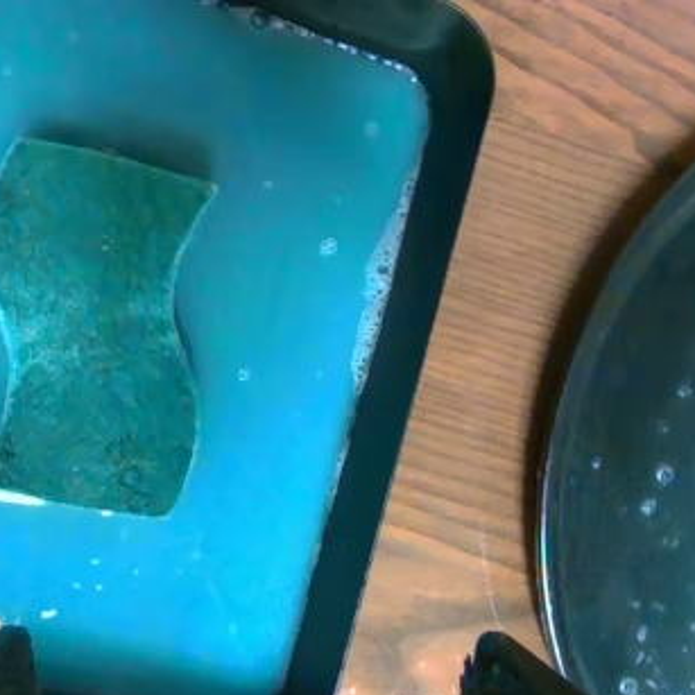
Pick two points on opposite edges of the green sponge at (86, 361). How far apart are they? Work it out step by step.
Actual size ≈ 11.4 cm
Edge pixels: (75, 505), (103, 153)
Size in the image = √((103 − 75)² + (505 − 153)²) = 353 px
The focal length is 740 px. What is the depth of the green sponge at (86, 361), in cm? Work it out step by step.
Depth = focal length × actual size ÷ size in the image = 740 × 11.4 ÷ 353 = 23.9 cm
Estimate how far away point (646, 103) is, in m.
0.299
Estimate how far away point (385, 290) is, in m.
0.281
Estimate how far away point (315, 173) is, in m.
0.272
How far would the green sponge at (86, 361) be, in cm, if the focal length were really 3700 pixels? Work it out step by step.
Depth = focal length × actual size ÷ size in the image = 3700 × 11.4 ÷ 353 = 119.5 cm
